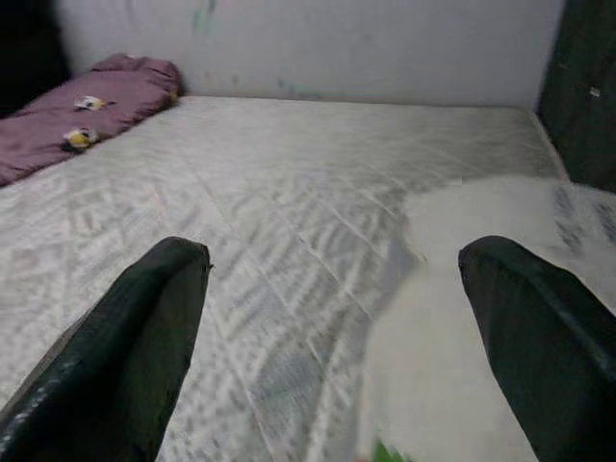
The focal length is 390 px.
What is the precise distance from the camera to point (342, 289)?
0.562 m

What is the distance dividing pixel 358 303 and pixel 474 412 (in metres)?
0.291

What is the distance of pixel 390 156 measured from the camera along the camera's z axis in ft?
3.015

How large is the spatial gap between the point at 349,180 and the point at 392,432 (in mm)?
613

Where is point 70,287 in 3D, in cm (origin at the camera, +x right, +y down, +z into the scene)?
(-36.0, 9.2, 59.6)

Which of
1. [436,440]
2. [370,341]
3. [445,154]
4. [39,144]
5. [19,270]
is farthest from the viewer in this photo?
[39,144]

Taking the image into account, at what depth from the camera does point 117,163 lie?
0.985 meters

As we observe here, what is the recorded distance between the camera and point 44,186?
90.1 centimetres

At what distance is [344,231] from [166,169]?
49.3cm

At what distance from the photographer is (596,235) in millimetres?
371

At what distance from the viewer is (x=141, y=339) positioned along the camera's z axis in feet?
0.209

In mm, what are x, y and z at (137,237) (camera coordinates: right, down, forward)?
(-304, 19, 700)

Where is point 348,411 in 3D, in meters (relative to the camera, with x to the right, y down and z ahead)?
(0.043, 0.194, 0.412)

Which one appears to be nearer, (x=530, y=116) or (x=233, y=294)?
(x=233, y=294)

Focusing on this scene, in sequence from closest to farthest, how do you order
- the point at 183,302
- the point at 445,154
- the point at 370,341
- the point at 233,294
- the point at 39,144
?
the point at 183,302, the point at 370,341, the point at 233,294, the point at 445,154, the point at 39,144

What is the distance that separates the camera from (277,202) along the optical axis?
0.772 meters

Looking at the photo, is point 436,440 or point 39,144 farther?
point 39,144

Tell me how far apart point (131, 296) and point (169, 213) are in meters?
0.738

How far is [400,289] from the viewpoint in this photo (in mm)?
393

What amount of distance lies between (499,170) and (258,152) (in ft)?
1.816

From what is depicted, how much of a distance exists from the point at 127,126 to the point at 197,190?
0.532 metres

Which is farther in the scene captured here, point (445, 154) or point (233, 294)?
point (445, 154)

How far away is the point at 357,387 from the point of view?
17.15 inches
